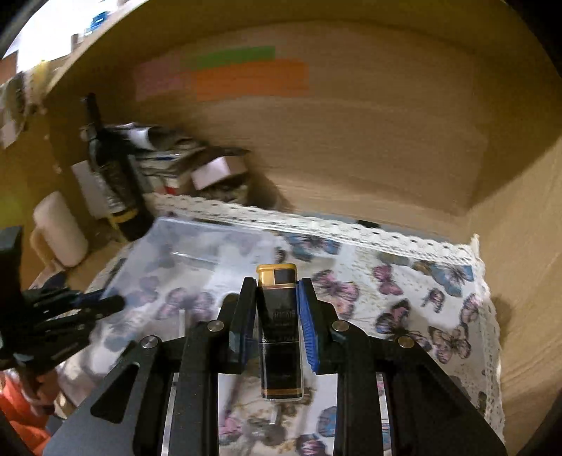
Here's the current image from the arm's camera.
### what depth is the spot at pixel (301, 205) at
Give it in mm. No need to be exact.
414 millimeters

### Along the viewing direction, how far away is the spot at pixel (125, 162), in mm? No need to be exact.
291 millimeters

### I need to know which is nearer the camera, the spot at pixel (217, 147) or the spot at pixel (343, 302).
the spot at pixel (343, 302)

